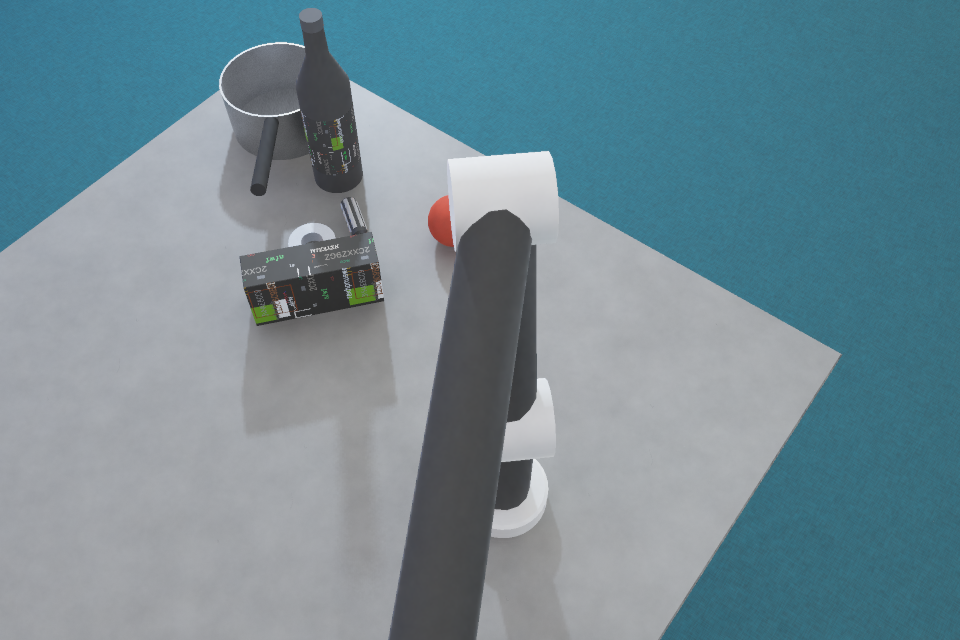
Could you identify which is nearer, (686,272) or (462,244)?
(462,244)

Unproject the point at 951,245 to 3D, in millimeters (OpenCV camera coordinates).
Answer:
(1118, -177, 2187)

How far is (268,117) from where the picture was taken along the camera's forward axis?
1.386 metres

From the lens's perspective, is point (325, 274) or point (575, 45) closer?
point (325, 274)

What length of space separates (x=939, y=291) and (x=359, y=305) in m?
1.465

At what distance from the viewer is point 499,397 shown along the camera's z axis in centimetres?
73.8

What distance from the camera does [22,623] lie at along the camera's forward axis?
105.7 centimetres

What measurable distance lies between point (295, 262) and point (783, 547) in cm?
111.1

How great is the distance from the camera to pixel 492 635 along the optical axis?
1052mm

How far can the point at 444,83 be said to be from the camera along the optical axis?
8.183ft

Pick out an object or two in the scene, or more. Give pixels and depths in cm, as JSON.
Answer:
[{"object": "screwdriver", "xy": [353, 216], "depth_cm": 136.9}, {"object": "bottle", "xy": [327, 111], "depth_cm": 128.9}]

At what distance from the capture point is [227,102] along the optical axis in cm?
140.3

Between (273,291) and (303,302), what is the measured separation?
51 mm

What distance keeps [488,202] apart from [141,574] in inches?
25.40

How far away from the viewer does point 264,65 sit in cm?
150.6

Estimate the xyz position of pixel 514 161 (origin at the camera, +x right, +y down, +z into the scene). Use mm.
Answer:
(30, -138, 805)

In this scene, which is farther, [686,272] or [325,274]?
[686,272]

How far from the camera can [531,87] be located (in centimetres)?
248.7
